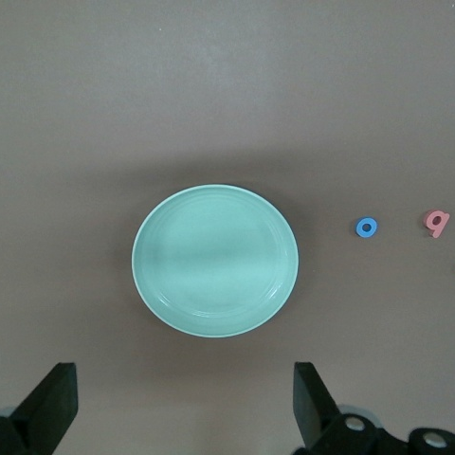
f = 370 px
The lateral offset of the green plate near (216, 260) from the gripper fingertips is 1.8 centimetres to the right.
Moving straight along its axis, the tool tip reaches the level of the green plate near (216, 260) after 29.4 centimetres.
